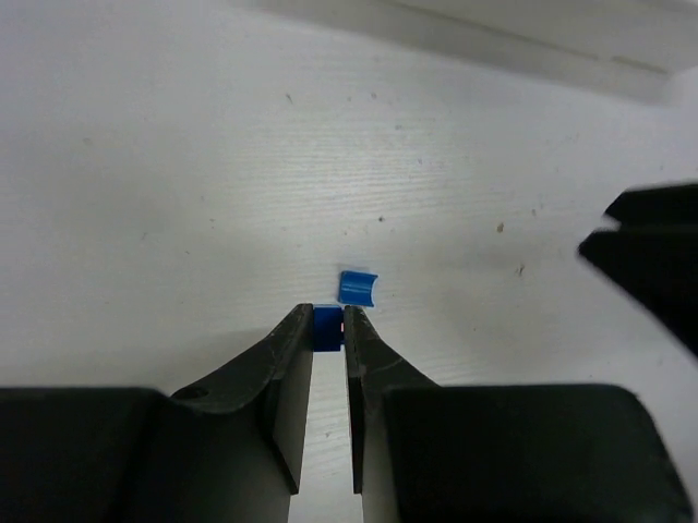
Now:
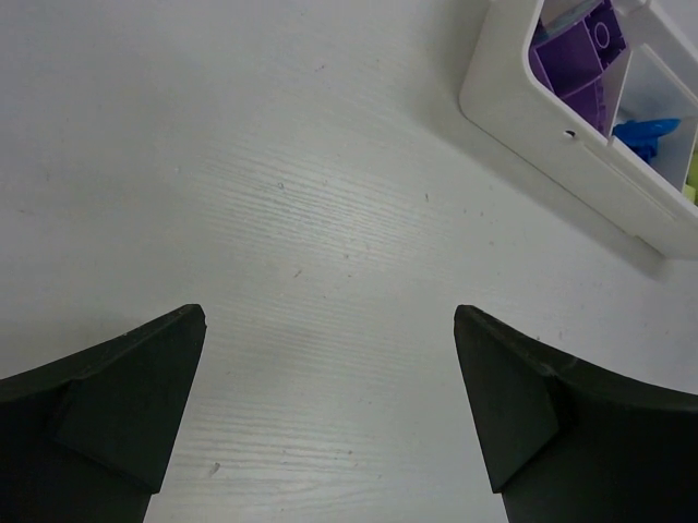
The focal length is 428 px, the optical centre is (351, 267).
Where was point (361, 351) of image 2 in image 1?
[258, 301]
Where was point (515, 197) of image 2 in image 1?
[416, 61]
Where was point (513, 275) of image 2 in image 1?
[442, 157]
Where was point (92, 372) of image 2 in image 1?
on the gripper
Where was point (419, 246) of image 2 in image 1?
[297, 160]
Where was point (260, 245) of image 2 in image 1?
[86, 217]
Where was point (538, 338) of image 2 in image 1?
[501, 224]
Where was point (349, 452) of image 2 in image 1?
hidden
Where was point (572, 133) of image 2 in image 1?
out of view
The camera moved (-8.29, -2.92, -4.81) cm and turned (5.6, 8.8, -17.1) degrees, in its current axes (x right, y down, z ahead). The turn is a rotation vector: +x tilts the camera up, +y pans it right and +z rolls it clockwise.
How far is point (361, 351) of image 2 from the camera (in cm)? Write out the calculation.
In image 1: (258, 301)
Lens distortion: small
With the camera's turn undone = (258, 301) rotated by (-5.6, -8.8, 17.1) degrees = (173, 305)
Shift in x = 173 - 361 = -188 px
Pixels from centre = 173 - 351 = -178 px
Depth = (focal length · move right - pixels from centre · move ahead) / shift = (428 · (-8.29) - (-178) · (-4.81)) / (-188) = (-3548.12 - 856.18) / (-188) = -4404.3 / (-188) = 23.4 cm
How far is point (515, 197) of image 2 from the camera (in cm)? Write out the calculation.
In image 1: (416, 61)
Lens distortion: small
With the camera's turn undone = (416, 61) rotated by (-5.6, -8.8, 17.1) degrees = (398, 130)
Shift in x = 398 - 515 = -117 px
Pixels from centre = 398 - 351 = 47 px
Depth = (focal length · move right - pixels from centre · move ahead) / shift = (428 · (-8.29) - 47 · (-4.81)) / (-117) = (-3548.12 - (-226.07)) / (-117) = -3322.05 / (-117) = 28.4 cm
